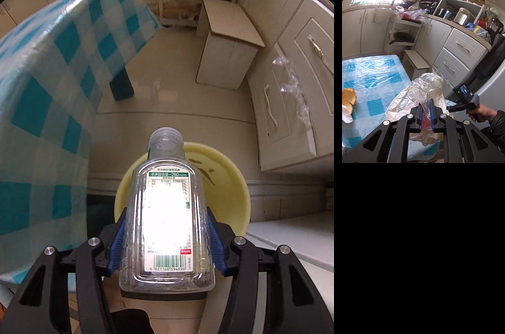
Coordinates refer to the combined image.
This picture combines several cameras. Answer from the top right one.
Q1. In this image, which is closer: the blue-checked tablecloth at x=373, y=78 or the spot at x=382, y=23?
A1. the blue-checked tablecloth at x=373, y=78

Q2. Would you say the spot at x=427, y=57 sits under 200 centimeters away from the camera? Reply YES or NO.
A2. YES

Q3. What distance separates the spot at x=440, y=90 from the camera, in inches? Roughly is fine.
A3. around 6 inches

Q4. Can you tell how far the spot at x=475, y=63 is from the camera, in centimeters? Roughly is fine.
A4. around 47 centimeters

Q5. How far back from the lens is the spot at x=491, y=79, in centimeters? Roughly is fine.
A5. around 33 centimeters

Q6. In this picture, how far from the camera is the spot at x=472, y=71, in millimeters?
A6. around 548 millimeters

